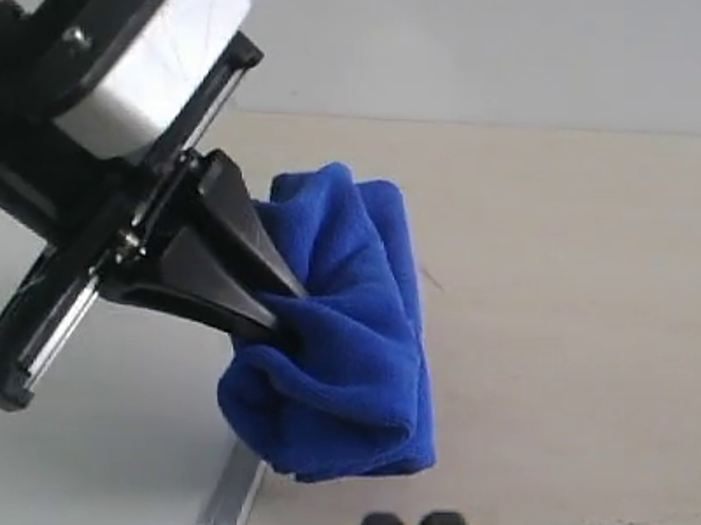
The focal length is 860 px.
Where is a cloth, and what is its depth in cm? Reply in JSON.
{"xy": [342, 345], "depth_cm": 29.4}
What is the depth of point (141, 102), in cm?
21.3
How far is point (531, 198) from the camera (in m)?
0.562
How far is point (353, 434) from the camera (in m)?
0.300
